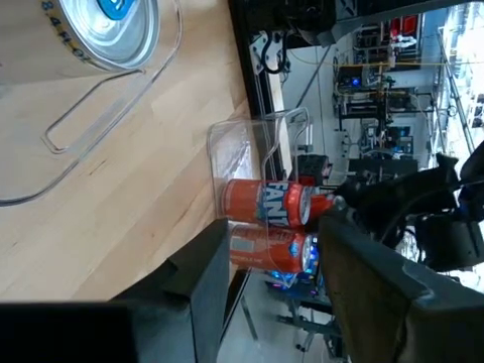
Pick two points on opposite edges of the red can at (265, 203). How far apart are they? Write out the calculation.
Physical span ≈ 5.9 cm
Endpoints: (264, 223), (268, 181)
Span in the image = √((268 - 264)² + (223 - 181)²) = 42 px
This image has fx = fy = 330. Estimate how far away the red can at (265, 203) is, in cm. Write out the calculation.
Distance from the camera = focal length × physical span / span in the image = 330 × 5.9 / 42 = 46.4 cm
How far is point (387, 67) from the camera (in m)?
4.01
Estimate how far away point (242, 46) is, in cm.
53.4
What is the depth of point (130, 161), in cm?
33.1
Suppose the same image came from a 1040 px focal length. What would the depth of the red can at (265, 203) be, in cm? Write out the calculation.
Distance from the camera = focal length × physical span / span in the image = 1040 × 5.9 / 42 = 146.1 cm
